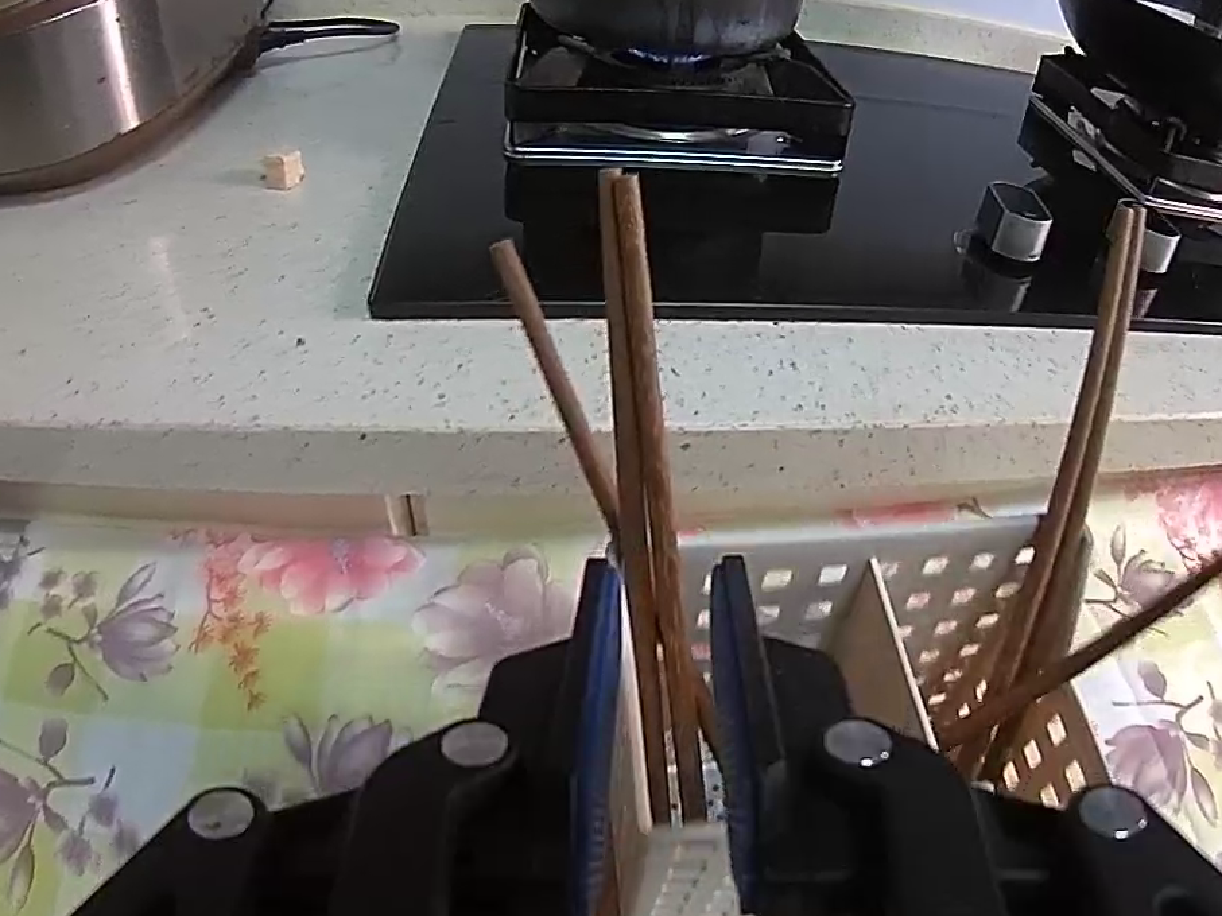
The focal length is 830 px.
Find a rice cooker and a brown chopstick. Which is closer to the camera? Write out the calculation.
Rice cooker: pixel (66, 22), depth ~ 36.6 cm
Brown chopstick: pixel (516, 283), depth ~ 19.2 cm
Depths: 19.2 < 36.6
Answer: brown chopstick
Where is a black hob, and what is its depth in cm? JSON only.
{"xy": [875, 240], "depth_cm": 45.8}
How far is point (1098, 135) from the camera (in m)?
0.60
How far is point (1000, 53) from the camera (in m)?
0.82
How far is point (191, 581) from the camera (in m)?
0.35
